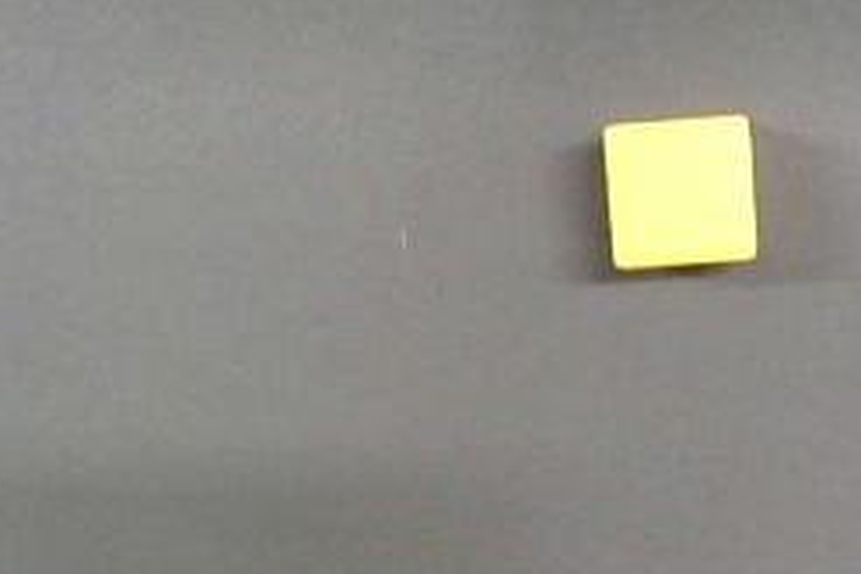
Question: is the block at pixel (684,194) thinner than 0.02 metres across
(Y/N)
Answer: N

